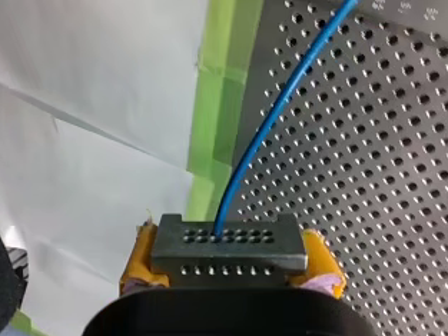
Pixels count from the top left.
So which is further, the perforated table at [404, 175] or point [249, 216]?
point [249, 216]
Let me know how far beyond point [430, 202] point [372, 313] sits along the viewing direction. In metres, please. Leave out the unit.
0.078
Estimate the distance that separates the perforated table at [404, 175] and point [430, 202]. In metres, please. Leave out the unit.
0.034
How far is point [202, 110] from me, looking through this camera in metres? Leave out the unit.
0.446
How far is point [181, 50] to point [249, 216] in metres? Leave out the unit.
0.191
What's the depth to point [181, 50] in metres? Leave out the unit.
0.428
